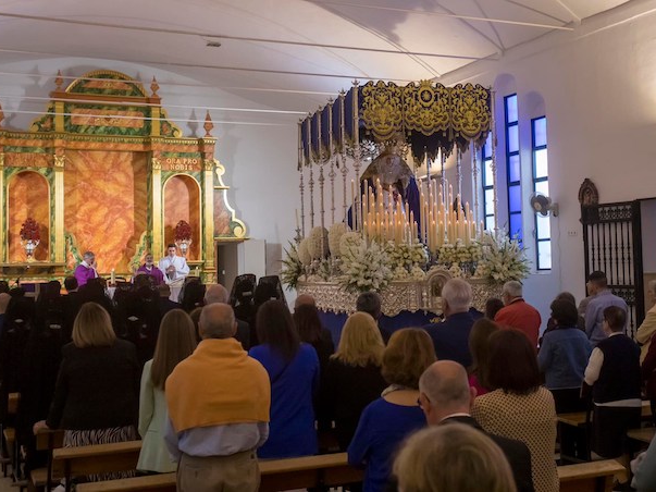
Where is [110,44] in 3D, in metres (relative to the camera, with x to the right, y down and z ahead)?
(-4.83, -4.48, 18.03)

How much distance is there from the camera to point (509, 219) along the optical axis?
1558 cm

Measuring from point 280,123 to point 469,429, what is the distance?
1937 cm

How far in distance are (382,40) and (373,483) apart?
1378cm

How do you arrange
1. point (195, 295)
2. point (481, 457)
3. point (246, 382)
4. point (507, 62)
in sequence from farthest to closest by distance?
point (507, 62), point (195, 295), point (246, 382), point (481, 457)

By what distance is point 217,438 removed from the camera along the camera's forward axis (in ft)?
13.1

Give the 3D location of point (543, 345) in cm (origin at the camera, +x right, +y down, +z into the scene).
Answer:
(176, 81, 671)

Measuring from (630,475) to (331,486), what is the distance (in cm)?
286

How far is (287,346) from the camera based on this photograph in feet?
15.7

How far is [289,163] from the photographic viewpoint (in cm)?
2092

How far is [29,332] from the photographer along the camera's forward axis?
6912mm

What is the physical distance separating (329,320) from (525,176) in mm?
5099

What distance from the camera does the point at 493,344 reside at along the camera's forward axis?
372 cm

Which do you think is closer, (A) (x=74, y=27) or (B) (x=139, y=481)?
(B) (x=139, y=481)

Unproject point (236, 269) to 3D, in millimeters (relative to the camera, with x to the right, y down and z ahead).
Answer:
(-2275, 583, 20293)

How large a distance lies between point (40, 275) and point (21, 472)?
11.4 metres

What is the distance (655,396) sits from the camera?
689 centimetres

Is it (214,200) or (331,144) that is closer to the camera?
(331,144)

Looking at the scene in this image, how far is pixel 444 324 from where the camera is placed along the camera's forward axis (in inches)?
214

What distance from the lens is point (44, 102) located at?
18784mm

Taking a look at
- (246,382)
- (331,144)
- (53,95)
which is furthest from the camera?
(53,95)

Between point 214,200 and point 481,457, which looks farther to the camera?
point 214,200

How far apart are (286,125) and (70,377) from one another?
53.2 ft
